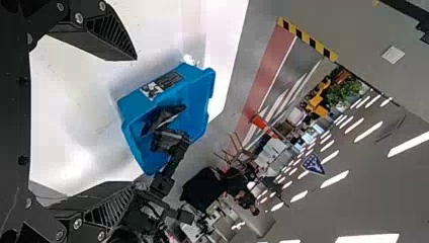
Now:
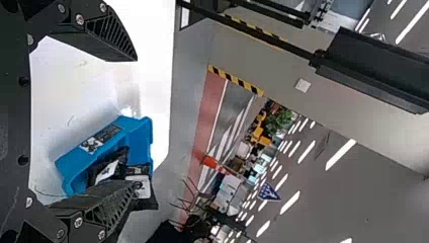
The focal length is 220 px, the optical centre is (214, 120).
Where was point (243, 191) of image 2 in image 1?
[286, 157]
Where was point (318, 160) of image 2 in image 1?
[380, 144]
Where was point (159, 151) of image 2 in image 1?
[216, 105]
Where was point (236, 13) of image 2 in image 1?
out of view
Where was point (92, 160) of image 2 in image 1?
[151, 107]
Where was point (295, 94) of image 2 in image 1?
[381, 64]
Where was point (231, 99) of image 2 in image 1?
[294, 61]
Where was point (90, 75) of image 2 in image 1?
[158, 12]
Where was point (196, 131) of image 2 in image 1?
[251, 89]
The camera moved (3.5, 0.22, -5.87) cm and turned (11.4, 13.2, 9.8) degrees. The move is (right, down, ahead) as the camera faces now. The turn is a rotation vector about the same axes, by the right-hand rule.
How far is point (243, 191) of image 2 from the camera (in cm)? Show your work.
Match in image 1: (286, 157)
Lens distortion: small
Corrected for the turn = (286, 157) rotated by (-11.4, -13.2, -9.8) degrees = (244, 192)
Shift in x = 244 - 243 = 1 px, too small to triangulate
Depth ≈ 967.2 cm
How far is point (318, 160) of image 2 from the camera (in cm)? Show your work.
Match in image 1: (380, 144)
Lens distortion: small
Corrected for the turn = (380, 144) rotated by (-11.4, -13.2, -9.8) degrees = (319, 161)
Shift in x = 319 - 318 = 1 px, too small to triangulate
Depth ≈ 592.6 cm
